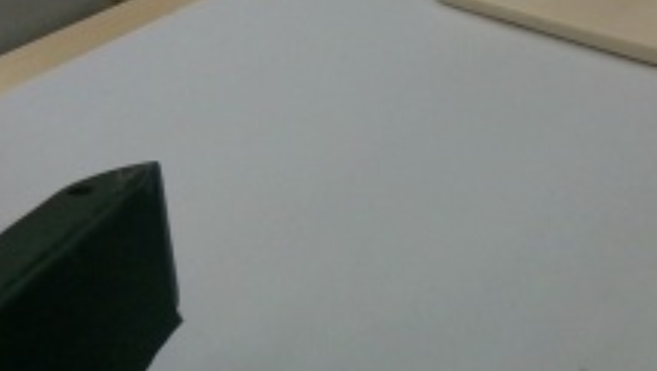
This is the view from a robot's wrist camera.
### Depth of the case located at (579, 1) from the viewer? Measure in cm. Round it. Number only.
38

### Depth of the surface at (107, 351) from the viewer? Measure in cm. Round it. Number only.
8

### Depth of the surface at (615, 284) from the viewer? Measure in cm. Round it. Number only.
23

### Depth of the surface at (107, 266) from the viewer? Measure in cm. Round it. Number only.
8

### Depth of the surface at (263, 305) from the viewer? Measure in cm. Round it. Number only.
26

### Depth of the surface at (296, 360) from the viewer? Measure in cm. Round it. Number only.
24

